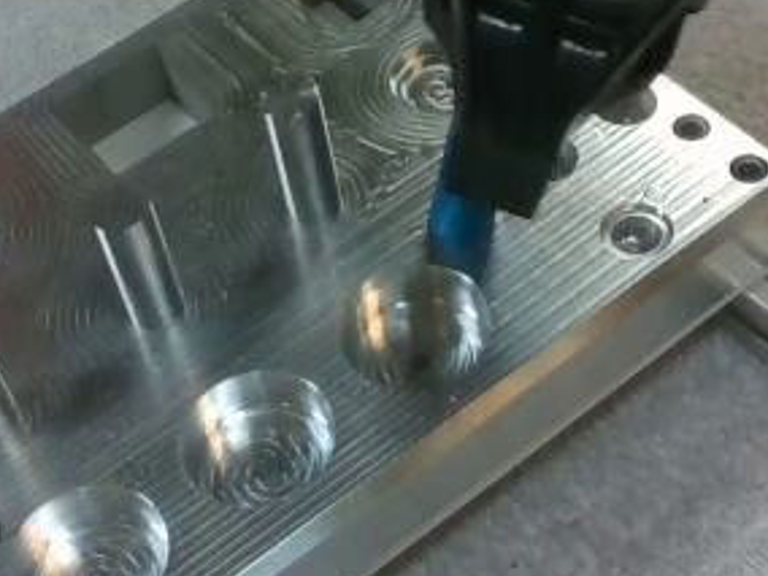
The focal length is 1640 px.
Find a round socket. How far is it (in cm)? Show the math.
Location: (260, 434)
Edges: (185, 471), (327, 400)
Span in the image = √((327 - 185)² + (471 - 400)²) = 159 px
Actual span ≈ 4.0 cm
Distance = focal length × actual span / span in the image = 1640 × 4.0 / 159 = 41.3 cm
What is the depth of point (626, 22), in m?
0.323
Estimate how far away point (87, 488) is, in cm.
40.9
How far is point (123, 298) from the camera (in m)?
0.432
